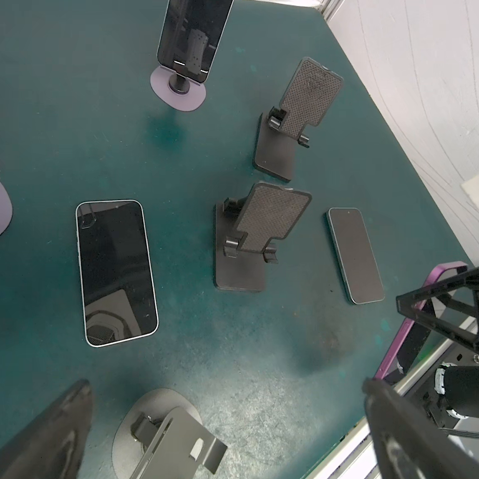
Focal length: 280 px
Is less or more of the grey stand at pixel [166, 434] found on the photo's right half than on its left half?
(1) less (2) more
1
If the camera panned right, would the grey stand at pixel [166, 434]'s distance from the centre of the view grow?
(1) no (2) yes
2
